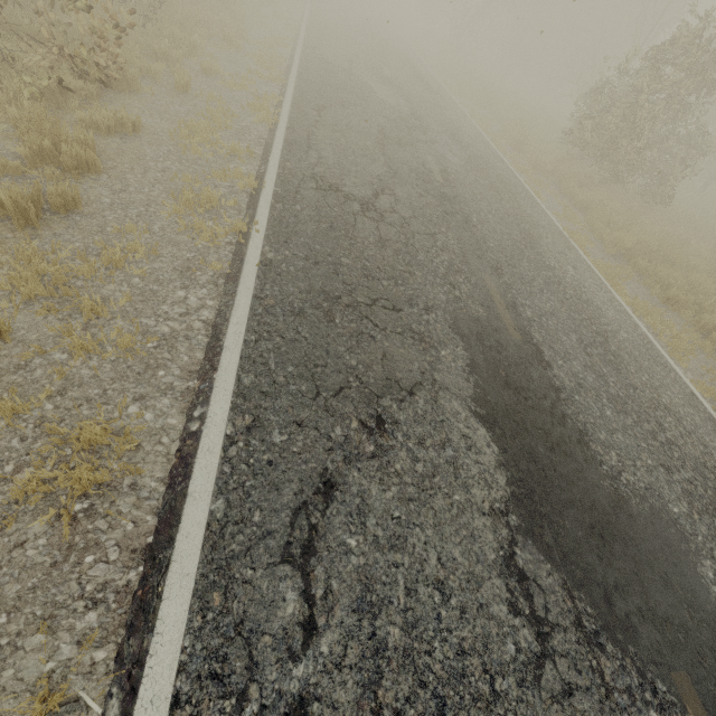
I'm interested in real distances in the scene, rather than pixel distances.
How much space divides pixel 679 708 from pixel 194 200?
23.0 feet

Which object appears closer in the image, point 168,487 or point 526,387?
point 168,487

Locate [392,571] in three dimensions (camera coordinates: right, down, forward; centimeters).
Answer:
(25, 154, 258)

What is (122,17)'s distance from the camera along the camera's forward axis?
8609 mm

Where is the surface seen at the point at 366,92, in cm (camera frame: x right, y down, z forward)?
(27, -856, 1154)

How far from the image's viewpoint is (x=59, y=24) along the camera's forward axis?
21.5ft

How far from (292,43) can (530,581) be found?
59.5ft

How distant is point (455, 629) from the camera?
246cm

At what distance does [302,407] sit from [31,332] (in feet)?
7.98

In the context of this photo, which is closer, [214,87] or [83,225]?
[83,225]

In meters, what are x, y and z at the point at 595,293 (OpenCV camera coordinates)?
(4.72, -1.28, 7.11)

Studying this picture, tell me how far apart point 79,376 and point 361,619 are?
9.52 ft

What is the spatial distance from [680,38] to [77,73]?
14.8 m

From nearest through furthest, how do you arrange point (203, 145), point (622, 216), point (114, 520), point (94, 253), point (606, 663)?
point (114, 520)
point (606, 663)
point (94, 253)
point (203, 145)
point (622, 216)

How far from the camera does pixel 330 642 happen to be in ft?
7.28

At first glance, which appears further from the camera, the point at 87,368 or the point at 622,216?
the point at 622,216

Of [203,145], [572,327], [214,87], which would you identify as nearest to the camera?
[572,327]

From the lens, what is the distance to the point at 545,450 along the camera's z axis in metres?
3.78

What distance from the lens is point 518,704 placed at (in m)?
2.28

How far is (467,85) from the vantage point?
20281mm

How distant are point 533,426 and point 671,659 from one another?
6.65 feet

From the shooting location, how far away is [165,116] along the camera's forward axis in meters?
6.54

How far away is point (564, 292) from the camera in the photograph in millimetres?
6562
